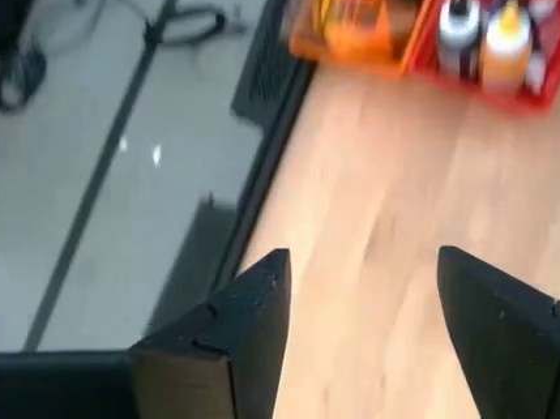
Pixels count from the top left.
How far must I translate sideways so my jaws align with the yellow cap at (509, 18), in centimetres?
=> 11.2 cm to the right
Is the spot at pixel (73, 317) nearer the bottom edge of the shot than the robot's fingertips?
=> Yes
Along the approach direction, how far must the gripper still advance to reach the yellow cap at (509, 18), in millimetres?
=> Approx. 201 mm
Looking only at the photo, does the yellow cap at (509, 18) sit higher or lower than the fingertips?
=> Higher
